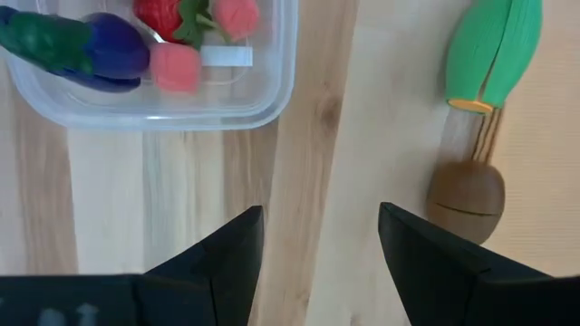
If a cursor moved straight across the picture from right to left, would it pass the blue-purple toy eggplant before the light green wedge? No
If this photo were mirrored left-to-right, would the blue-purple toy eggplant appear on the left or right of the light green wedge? Right
